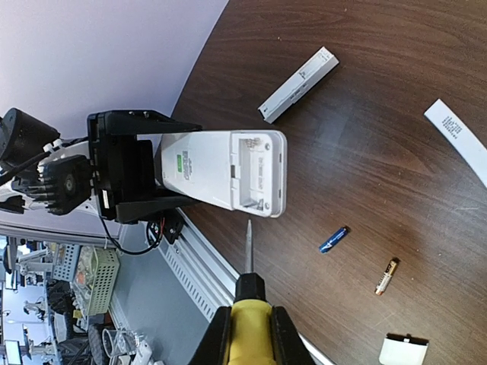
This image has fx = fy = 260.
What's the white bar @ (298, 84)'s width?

It's about 3.5 centimeters across.

